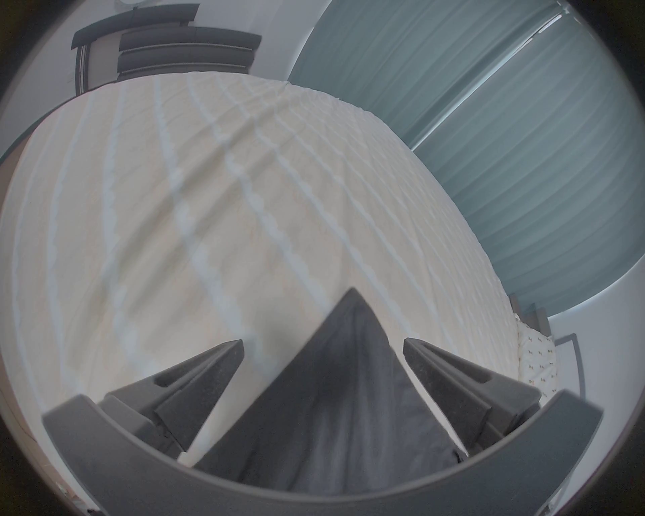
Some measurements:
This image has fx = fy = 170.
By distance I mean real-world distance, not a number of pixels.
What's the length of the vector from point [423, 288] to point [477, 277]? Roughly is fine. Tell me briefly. About 17 inches.
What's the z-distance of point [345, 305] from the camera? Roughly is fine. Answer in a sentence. It's roughly 7 inches from the lens.
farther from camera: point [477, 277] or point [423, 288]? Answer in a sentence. The more distant is point [477, 277].
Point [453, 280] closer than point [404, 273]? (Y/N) N
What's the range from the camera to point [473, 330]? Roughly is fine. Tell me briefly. Roughly 12 inches.
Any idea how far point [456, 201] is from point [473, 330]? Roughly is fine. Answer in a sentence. My estimate is 44 inches.
